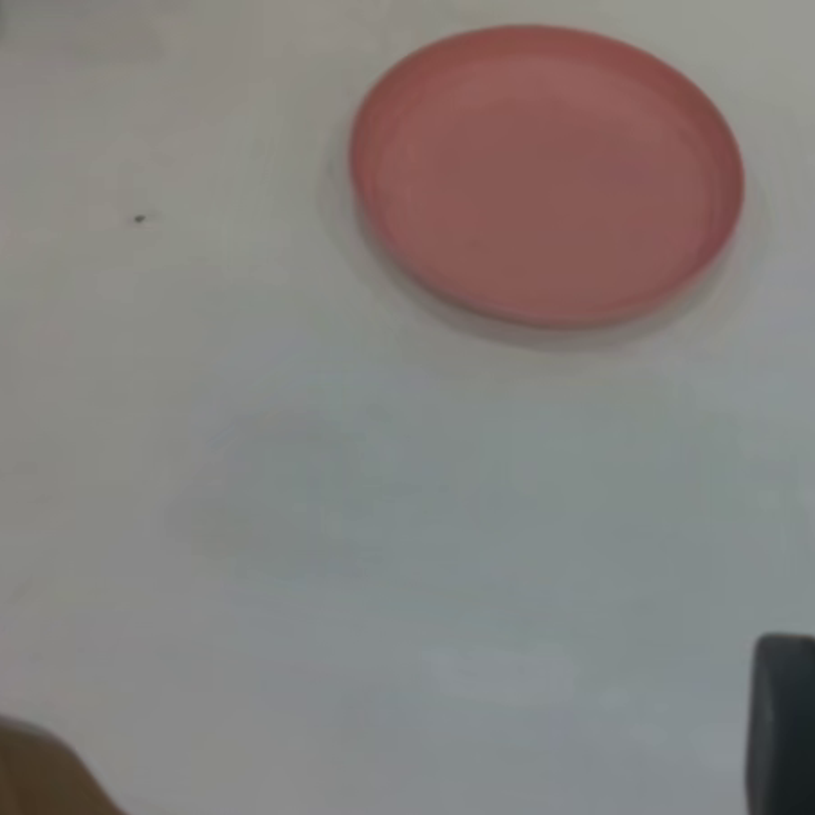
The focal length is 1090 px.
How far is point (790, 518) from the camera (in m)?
0.486
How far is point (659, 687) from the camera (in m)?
0.439
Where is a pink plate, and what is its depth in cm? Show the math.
Position in the image: (547, 172)
Endpoints: (352, 148), (741, 204)
Span in the image = sqrt((741 - 352)**2 + (204 - 148)**2) = 393 px
Actual span ~ 20.2 cm
Depth = focal length * actual span / span in the image = 1090 * 20.2 / 393 = 56.0 cm
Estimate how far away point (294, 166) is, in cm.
57.0
